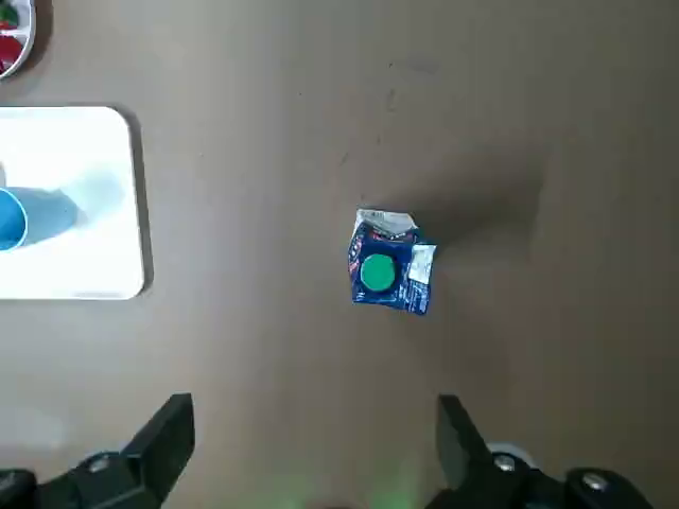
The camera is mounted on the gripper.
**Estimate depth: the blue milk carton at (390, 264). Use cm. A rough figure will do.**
38

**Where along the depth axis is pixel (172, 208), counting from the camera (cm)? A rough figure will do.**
57

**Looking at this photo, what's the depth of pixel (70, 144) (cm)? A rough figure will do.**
56

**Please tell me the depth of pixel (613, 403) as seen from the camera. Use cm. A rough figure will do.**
60

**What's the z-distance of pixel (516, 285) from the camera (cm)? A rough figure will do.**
58

